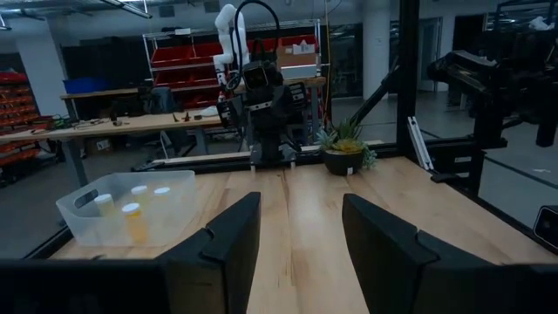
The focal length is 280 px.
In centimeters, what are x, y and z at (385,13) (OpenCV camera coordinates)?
(167.2, -233.5, 446.9)

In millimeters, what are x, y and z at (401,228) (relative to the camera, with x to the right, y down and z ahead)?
(32, 18, 75)

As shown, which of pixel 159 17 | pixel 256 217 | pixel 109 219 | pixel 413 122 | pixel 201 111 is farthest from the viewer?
pixel 159 17

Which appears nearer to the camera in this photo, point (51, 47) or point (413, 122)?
point (413, 122)

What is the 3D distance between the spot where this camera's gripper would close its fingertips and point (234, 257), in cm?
4.7

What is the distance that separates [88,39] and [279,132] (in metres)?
5.191

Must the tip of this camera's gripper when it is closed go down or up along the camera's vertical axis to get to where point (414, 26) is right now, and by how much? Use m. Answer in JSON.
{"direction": "up", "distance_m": 0.345}

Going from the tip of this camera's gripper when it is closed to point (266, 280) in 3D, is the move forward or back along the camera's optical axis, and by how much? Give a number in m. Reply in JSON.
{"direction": "forward", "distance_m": 0.250}

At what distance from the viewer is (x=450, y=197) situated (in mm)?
535

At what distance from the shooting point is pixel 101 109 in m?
3.488

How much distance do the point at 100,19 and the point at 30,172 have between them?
256.8cm

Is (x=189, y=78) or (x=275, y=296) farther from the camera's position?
(x=189, y=78)

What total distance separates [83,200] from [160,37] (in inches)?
174.23

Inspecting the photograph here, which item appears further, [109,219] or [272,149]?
[272,149]

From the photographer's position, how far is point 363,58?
15.256 feet

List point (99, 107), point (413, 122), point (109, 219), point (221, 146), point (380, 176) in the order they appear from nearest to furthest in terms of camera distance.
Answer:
point (109, 219)
point (380, 176)
point (413, 122)
point (221, 146)
point (99, 107)

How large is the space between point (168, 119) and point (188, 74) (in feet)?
5.131

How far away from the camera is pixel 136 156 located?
11.941 feet

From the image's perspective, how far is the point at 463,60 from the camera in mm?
749

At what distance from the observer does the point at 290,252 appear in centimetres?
41.2

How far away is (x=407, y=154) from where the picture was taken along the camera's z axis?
2.520ft

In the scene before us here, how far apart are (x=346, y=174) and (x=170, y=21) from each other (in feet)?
16.022

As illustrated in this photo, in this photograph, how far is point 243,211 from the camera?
0.087 m

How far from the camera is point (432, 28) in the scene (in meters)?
4.553

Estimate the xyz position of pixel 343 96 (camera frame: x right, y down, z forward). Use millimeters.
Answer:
(1056, -1081, 4807)

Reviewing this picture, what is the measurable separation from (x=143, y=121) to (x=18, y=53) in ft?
11.112

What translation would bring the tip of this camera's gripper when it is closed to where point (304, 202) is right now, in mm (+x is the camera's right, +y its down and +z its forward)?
(37, 66, 451)
